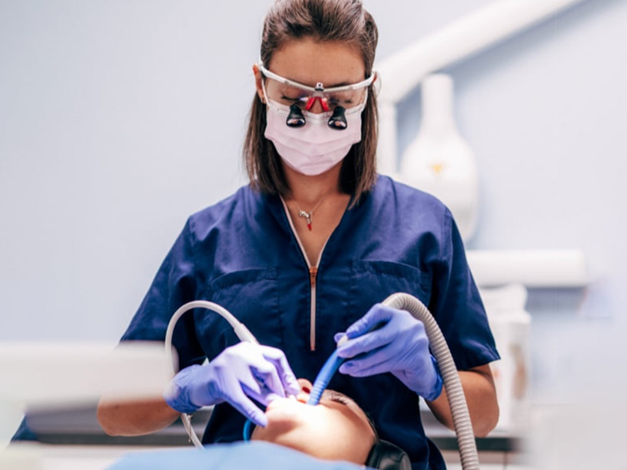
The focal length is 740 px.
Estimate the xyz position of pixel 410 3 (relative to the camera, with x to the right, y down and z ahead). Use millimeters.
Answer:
(293, -698, 2231)

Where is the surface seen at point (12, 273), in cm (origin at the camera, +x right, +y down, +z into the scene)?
(-94, 12, 233)

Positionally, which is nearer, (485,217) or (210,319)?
(210,319)

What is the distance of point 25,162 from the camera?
235 centimetres

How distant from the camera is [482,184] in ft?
7.17

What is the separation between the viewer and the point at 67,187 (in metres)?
2.32

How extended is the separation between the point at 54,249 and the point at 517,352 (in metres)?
1.41

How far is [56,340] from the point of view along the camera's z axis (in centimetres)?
229

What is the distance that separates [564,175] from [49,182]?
157cm

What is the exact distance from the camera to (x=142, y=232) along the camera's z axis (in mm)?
2276

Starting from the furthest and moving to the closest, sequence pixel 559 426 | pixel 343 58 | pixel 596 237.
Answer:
1. pixel 596 237
2. pixel 343 58
3. pixel 559 426

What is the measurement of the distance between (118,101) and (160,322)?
1115mm

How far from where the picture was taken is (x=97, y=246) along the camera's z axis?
2.29 metres

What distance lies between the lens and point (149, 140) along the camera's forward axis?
2307mm

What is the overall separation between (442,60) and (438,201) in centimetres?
83

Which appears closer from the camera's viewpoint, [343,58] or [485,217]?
[343,58]

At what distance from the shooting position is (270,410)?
1169mm

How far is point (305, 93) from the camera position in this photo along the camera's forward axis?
4.37ft

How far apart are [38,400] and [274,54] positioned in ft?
2.78

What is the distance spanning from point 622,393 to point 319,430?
0.48 meters

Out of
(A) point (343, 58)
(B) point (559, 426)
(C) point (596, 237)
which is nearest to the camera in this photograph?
(B) point (559, 426)

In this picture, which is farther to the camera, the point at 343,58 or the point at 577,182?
the point at 577,182

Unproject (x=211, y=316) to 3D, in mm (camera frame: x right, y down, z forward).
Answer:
(-189, 152, 1374)
